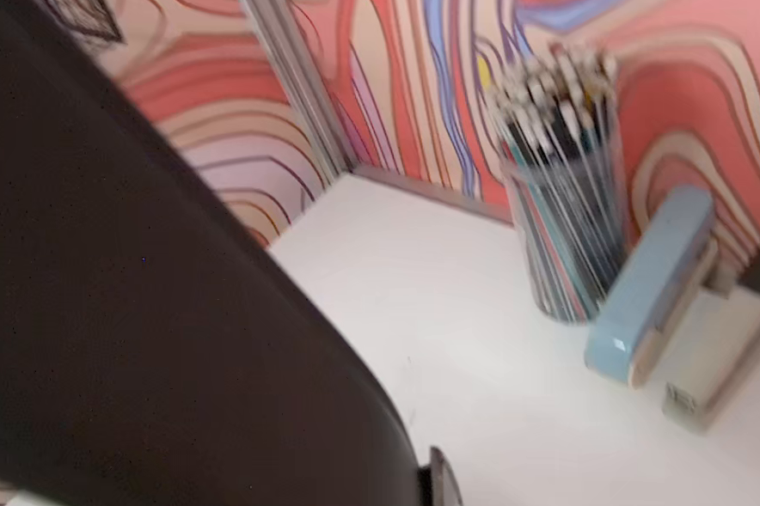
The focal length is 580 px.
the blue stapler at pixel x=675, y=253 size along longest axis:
15.1 centimetres.
